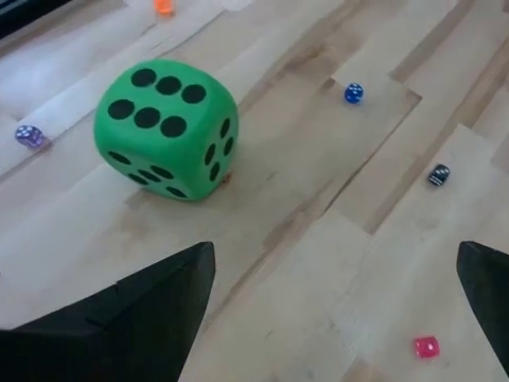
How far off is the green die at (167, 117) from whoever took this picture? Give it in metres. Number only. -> 0.225
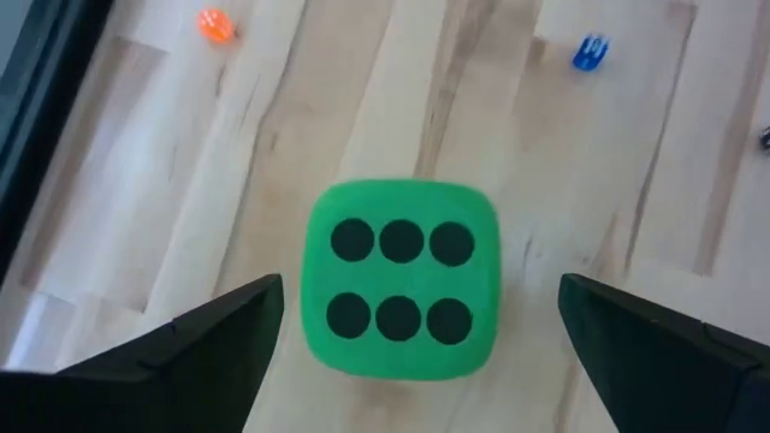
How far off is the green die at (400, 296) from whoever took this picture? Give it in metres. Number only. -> 0.147
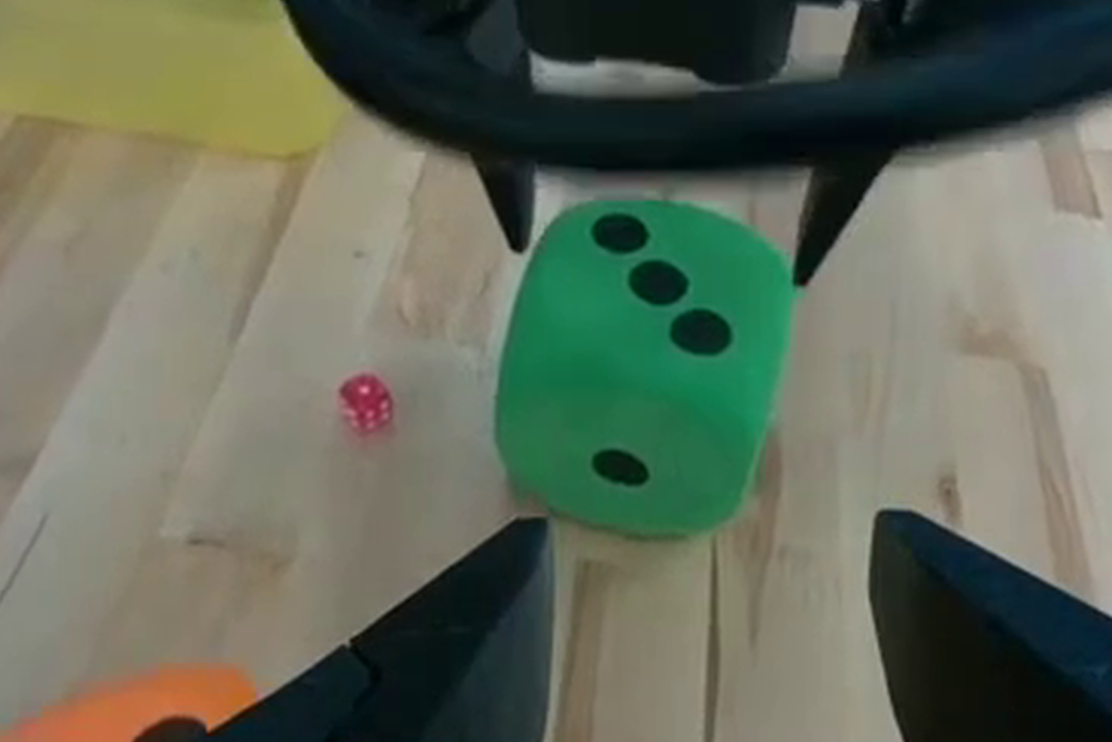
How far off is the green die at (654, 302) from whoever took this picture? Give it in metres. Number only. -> 0.279
